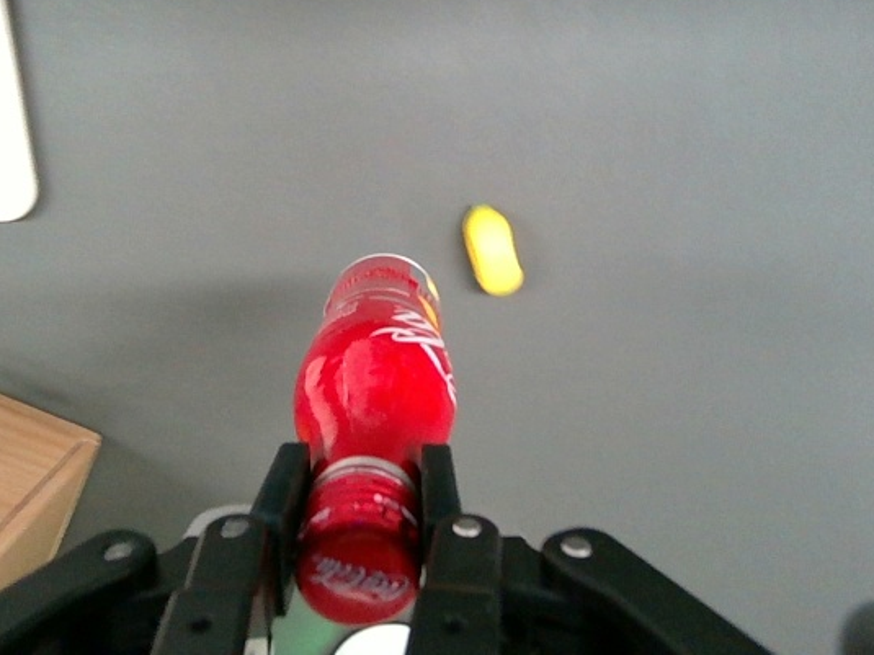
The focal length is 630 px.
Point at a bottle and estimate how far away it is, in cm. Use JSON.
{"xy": [376, 401], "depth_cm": 15.5}
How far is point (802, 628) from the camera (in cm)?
76.7
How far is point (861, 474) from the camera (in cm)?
71.8
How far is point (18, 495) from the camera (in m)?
0.552
